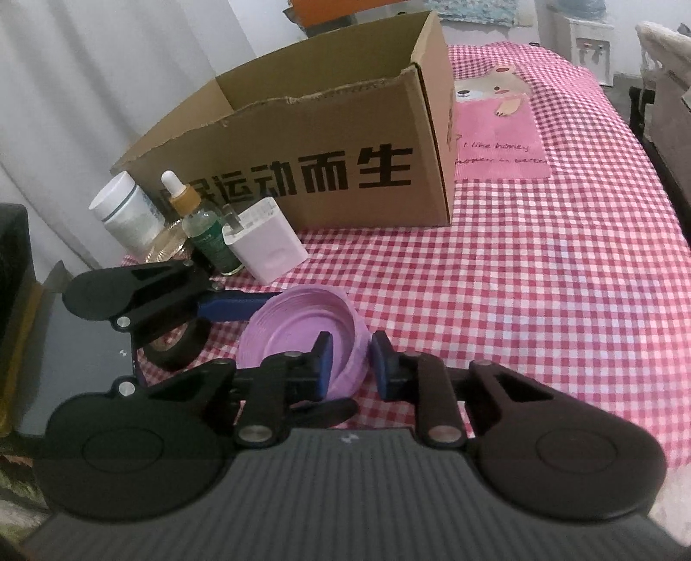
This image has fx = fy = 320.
From the camera's point of view, is the spot at (x=450, y=407) more than 0.04m away? Answer: Yes.
What's the distance to the open cardboard box at (x=328, y=160) from the camera position? Answer: ~0.189m.
Let me check the distance from the white jar at (x=123, y=212) to the red-checked cloth at (x=540, y=276). Answer: ~0.322m.
Which is closer to where the photo was taken from, the red-checked cloth at (x=540, y=276) or the white jar at (x=123, y=212)? Answer: The red-checked cloth.
Give me the direct distance from the black tape roll at (x=179, y=345) to the spot at (x=263, y=372). Answer: ~0.152m.
depth of the black tape roll at (x=179, y=345) Answer: ~0.204m.
closer to camera: the spot at (x=565, y=241) or the spot at (x=263, y=372)? Answer: The spot at (x=263, y=372).
